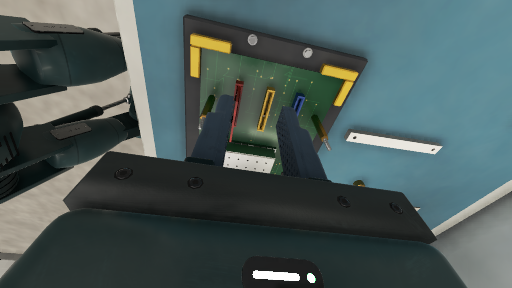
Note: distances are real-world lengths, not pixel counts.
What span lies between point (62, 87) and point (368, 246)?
558 millimetres

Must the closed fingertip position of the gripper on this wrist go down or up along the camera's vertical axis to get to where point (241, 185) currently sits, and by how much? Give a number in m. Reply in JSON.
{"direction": "down", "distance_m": 0.039}

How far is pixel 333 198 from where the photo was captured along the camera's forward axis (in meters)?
0.066

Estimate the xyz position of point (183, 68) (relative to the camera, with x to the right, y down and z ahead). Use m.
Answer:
(-0.086, -0.089, 0.225)

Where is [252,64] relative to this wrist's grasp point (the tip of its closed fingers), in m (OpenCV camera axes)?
(-0.004, -0.061, 0.056)

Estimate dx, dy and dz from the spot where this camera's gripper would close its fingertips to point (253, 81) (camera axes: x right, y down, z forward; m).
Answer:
(-0.003, -0.046, 0.068)

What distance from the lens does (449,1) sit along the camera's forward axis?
7.36 inches

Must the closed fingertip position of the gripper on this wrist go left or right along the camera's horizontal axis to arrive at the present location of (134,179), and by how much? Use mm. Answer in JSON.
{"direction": "left", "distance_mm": 35}

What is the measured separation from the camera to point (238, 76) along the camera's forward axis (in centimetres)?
21.5

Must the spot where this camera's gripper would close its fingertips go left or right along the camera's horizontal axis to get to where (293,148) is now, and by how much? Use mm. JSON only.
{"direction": "right", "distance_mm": 21}

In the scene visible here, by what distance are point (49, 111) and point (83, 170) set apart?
55.4cm

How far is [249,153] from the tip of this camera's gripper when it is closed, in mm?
117

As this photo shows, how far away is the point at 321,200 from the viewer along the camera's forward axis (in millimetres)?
64

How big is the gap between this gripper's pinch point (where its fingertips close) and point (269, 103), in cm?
7.8

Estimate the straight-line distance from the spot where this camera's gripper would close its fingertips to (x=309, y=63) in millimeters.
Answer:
106

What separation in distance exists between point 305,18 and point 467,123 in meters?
0.287

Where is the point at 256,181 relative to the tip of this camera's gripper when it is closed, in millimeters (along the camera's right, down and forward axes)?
(0, 38, -86)

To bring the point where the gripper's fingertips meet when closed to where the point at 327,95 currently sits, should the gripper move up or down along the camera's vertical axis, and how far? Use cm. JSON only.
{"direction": "up", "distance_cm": 3.3}

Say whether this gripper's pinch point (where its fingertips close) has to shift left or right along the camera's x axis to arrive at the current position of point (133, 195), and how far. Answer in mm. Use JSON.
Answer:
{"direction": "left", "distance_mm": 33}

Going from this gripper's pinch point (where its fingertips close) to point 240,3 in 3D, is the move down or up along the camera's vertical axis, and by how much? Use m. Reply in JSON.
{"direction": "up", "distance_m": 0.112}
